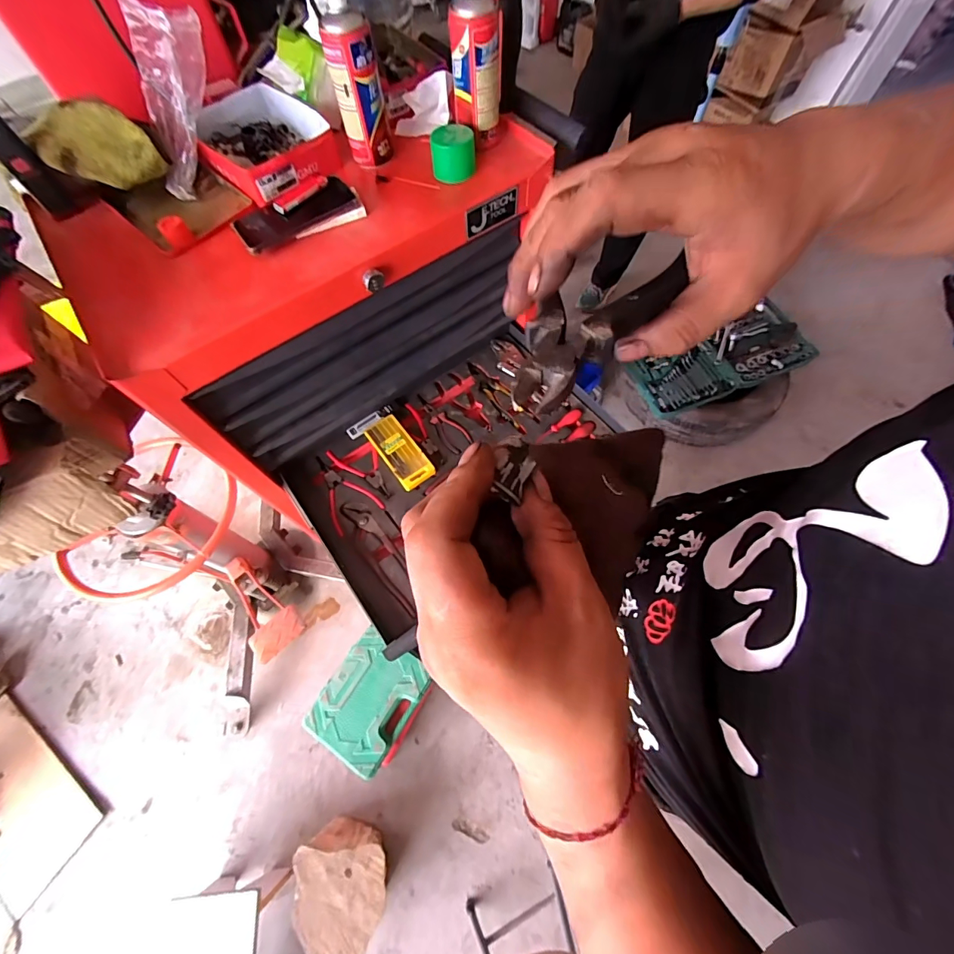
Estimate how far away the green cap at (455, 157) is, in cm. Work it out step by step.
Edges: (452, 123), (452, 184)
True size ≈ 9.0 cm
Apparent size = 184 - 123 = 61 px
Focal length ≈ 420 px
Depth = focal length * true size / apparent size = 420 * 9.0 / 61 = 62.0 cm
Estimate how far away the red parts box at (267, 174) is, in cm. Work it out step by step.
Edges: (210, 167), (320, 114)
True size ≈ 18.9 cm
Apparent size = sqrt((320 - 210)^2 + (167 - 114)^2) = 122 px
Depth = focal length * true size / apparent size = 420 * 18.9 / 122 = 65.1 cm
